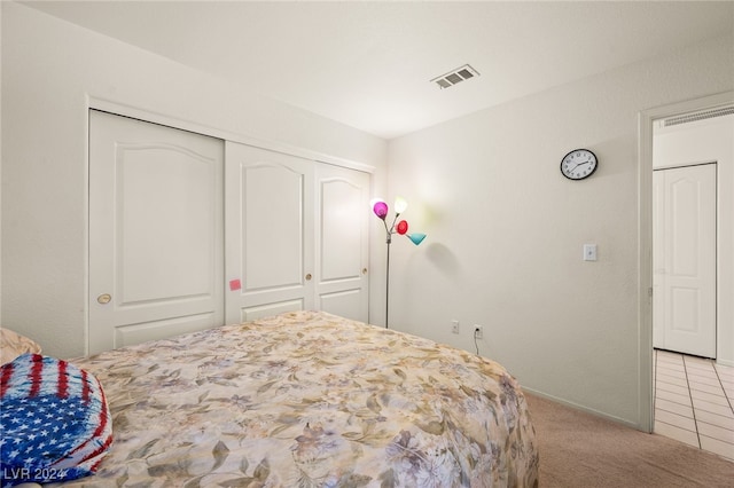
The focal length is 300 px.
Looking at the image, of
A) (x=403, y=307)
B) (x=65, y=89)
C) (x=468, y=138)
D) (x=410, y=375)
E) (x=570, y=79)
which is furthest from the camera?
(x=403, y=307)

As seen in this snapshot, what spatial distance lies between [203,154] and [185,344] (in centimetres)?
134

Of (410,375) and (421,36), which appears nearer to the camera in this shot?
(410,375)

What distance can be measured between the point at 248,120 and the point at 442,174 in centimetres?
183

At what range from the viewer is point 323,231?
3002 millimetres

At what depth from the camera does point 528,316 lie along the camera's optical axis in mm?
2496

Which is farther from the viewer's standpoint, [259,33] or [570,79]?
[570,79]

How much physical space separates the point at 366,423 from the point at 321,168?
8.04 ft

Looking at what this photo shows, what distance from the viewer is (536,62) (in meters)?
2.04

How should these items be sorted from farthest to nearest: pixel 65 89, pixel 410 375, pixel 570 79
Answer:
pixel 570 79 > pixel 65 89 > pixel 410 375

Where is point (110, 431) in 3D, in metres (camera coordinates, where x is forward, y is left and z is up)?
(0.83, 0.70, -0.51)

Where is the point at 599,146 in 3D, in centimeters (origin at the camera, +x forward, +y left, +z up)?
(216, -165, 70)

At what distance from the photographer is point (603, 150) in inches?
84.3

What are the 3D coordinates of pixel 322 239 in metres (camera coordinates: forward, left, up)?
(2.99, 0.43, 0.04)

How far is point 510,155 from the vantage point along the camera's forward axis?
259 cm

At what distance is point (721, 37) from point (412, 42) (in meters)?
1.78

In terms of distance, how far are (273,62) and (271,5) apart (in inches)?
19.8

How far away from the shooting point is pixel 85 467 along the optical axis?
711 millimetres

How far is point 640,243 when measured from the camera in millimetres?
1988

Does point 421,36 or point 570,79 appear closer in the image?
point 421,36

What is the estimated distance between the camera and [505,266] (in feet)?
8.63

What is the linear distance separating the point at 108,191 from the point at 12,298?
0.69 metres

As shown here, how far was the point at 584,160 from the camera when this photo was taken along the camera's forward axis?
2.21m
